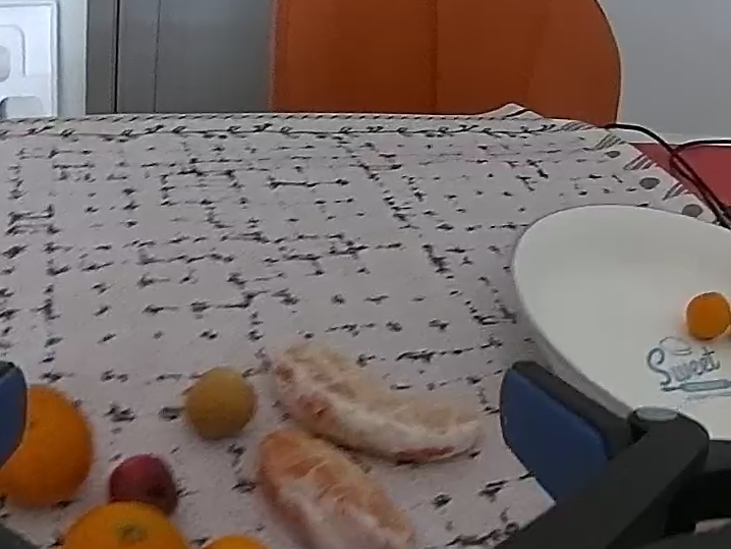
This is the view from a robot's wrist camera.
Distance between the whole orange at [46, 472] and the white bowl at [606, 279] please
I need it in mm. ~295 millimeters
